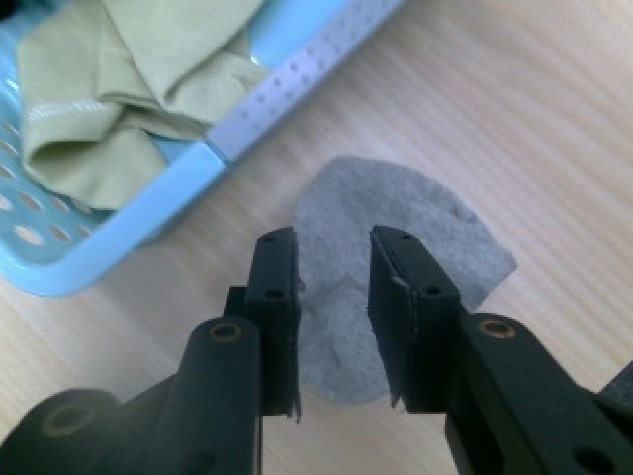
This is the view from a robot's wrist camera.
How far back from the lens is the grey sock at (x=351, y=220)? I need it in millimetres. The grey sock at (x=351, y=220) sits about 196 mm away.
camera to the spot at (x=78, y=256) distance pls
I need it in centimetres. The spot at (x=78, y=256) sits about 11.4 cm away.
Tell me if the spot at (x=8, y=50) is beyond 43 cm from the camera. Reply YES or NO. NO
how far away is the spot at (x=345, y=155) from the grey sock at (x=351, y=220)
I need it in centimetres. Approximately 3.1 cm.
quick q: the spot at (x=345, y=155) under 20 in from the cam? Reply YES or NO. YES
